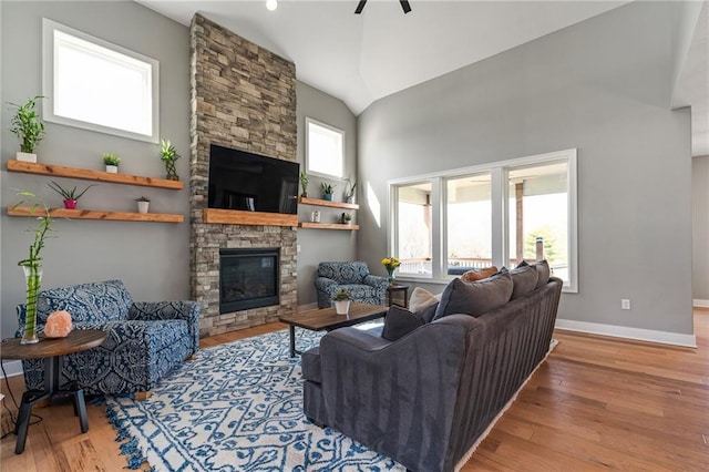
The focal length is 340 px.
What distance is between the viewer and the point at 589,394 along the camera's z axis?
104 inches

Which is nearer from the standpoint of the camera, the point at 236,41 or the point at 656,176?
the point at 656,176

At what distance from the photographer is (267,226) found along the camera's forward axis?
514 centimetres

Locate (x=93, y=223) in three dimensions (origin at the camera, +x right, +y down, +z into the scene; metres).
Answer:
(-2.82, -0.14, 3.63)

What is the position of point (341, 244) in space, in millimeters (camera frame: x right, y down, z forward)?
(-249, 162, 6570)

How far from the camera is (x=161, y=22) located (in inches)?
166

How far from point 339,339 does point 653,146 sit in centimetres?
439

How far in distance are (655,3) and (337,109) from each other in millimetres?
4659

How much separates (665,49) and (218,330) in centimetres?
634

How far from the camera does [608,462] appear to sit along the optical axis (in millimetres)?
1834

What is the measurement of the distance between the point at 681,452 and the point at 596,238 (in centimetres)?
289

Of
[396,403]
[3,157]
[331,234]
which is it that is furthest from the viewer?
[331,234]

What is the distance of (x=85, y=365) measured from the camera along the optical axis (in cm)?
252

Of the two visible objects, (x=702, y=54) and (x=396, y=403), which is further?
(x=702, y=54)

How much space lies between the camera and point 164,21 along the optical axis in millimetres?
4254

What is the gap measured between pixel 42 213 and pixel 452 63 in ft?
18.5

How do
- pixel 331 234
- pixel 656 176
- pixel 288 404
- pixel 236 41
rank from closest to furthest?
pixel 288 404
pixel 656 176
pixel 236 41
pixel 331 234

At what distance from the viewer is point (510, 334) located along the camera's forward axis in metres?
1.99

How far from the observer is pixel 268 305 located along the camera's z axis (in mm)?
5141

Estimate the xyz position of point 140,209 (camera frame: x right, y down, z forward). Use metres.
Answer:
(-2.47, -0.30, 3.89)

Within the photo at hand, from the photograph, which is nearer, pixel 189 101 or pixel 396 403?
pixel 396 403

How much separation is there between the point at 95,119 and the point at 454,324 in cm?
434

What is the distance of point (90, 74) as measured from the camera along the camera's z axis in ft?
12.3
